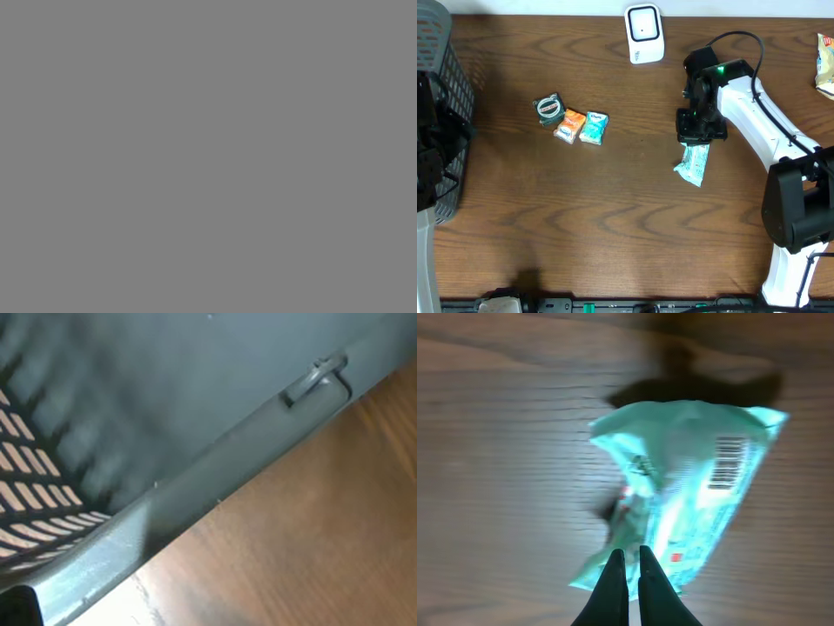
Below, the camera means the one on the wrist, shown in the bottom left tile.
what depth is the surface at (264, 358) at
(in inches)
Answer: That's 16.9 inches.
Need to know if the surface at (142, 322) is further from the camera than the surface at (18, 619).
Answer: yes
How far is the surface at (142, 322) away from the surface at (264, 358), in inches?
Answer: Somewhere around 4.6 inches.
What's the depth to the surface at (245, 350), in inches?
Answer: It's 16.9 inches away.
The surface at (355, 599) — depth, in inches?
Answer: I'd say 15.8 inches.
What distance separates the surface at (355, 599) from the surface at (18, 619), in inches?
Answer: I'd say 14.1 inches.
